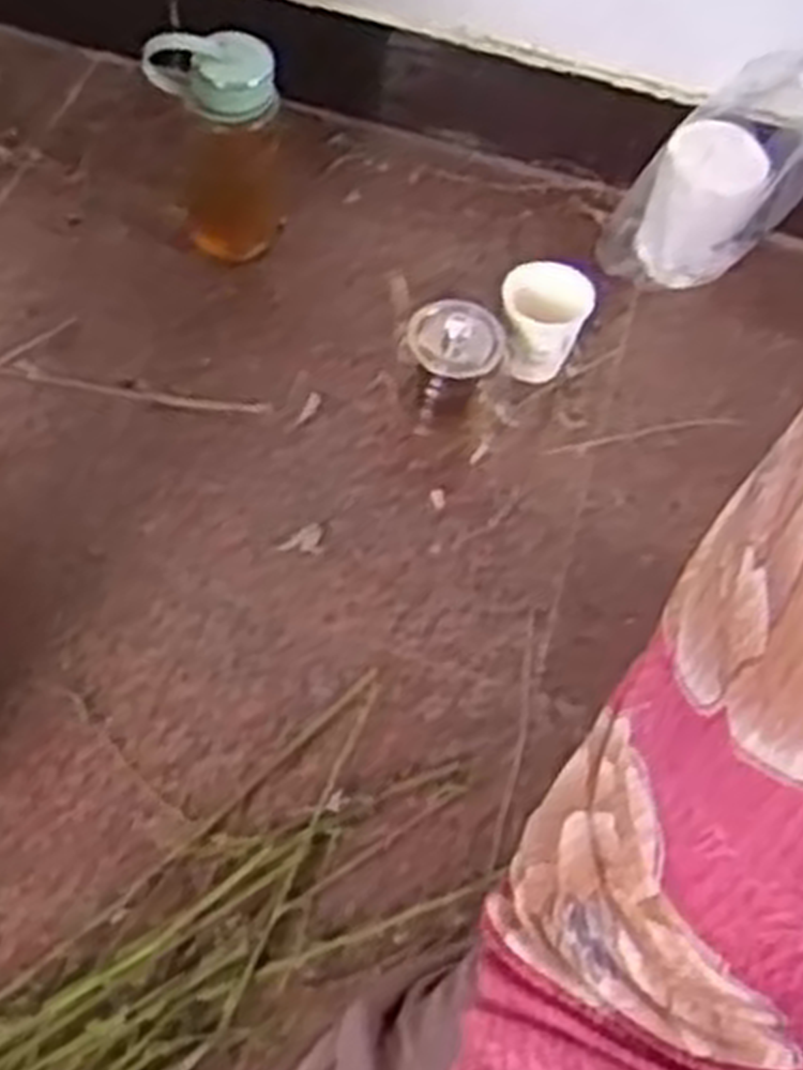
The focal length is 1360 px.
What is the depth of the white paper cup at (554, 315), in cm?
114.1
